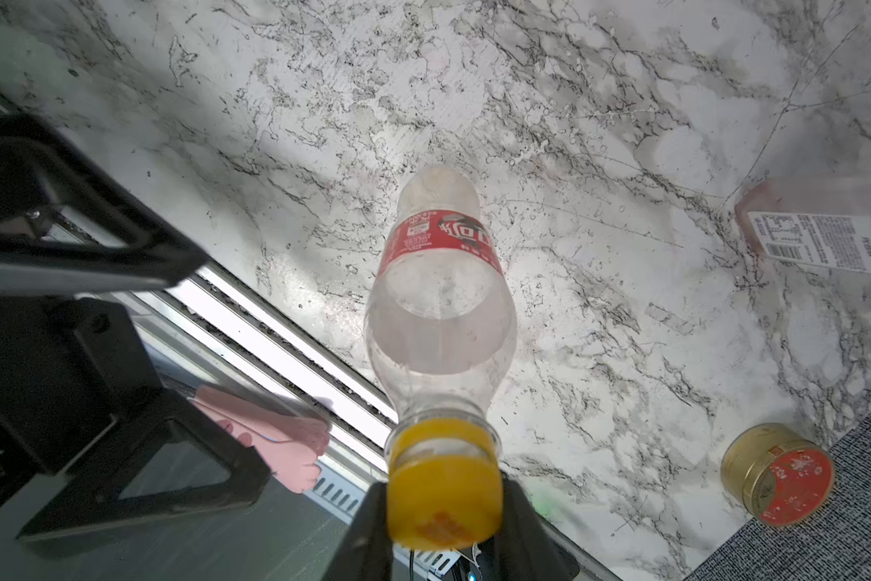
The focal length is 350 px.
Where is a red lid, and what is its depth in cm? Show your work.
Position in the image: (802, 473)
Edges: (793, 522), (804, 449)
Span in the image = √((804 − 793)² + (522 − 449)²) = 74 px
Actual span ≈ 8.3 cm
Distance = focal length × actual span / span in the image = 350 × 8.3 / 74 = 39.3 cm
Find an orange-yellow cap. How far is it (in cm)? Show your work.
Position in the image: (446, 490)
Edges: (388, 484), (501, 484)
Span in the image = 501 − 388 = 113 px
Actual span ≈ 2.5 cm
Distance = focal length × actual span / span in the image = 350 × 2.5 / 113 = 7.7 cm
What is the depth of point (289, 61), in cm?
26.5
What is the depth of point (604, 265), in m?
0.332
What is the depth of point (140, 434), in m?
0.154
